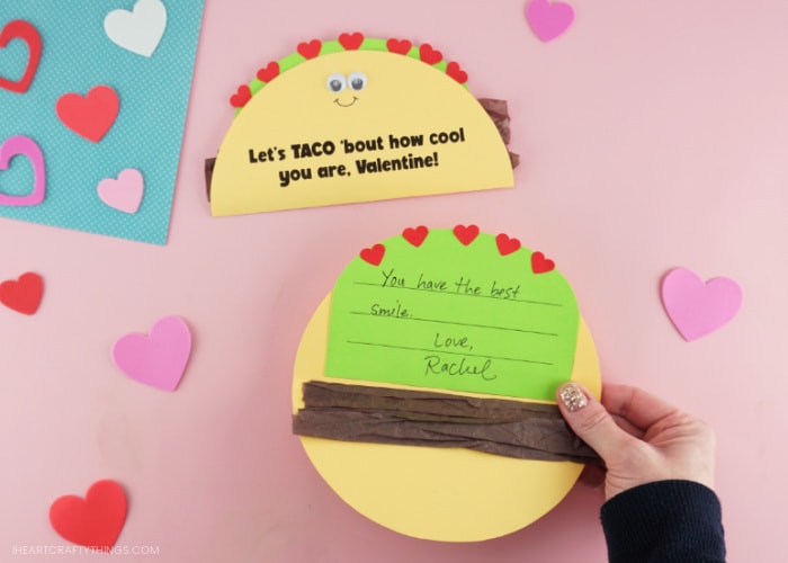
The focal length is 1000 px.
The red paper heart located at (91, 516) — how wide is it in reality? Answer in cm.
About 4 centimeters.
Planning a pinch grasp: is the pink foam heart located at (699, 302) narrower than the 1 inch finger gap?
No.
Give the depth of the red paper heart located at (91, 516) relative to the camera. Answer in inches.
About 21 inches.
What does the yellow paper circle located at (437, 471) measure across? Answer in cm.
About 14 centimeters.
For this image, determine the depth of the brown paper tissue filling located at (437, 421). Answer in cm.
About 51 centimeters.
